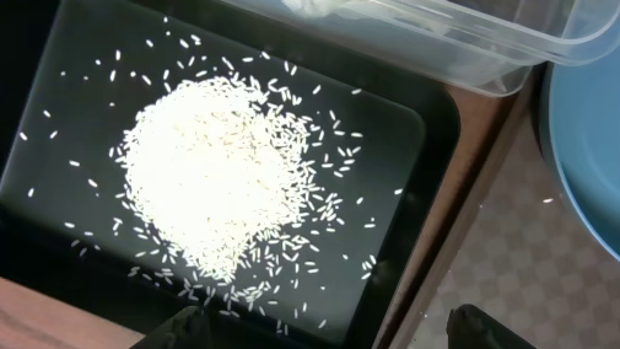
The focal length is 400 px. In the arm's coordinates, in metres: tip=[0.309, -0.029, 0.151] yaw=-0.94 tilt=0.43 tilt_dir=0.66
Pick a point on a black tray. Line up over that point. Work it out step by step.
Black tray: at (66, 50)
Where the gripper would land: (328, 232)
Gap right in the picture ≈ -0.170 m
Gap up in the picture ≈ 0.116 m
Picture right, in the arm's axes = (cos(yaw), sin(yaw)) = (cos(-0.94), sin(-0.94)) = (0.590, -0.808)
Picture up, in the arm's axes = (-sin(yaw), cos(yaw)) = (0.808, 0.590)
Move = gap right · picture right + gap up · picture up = -0.170 · (0.590, -0.808) + 0.116 · (0.808, 0.590) = (-0.007, 0.206) m
New position = tip + move = (0.309, -0.029) + (-0.007, 0.206) = (0.302, 0.177) m
Distance to move = √((-0.007)² + 0.206²) = 0.206 m
Lined up before moving (within 0.02 m)? 0.206 ≥ 0.02, so no
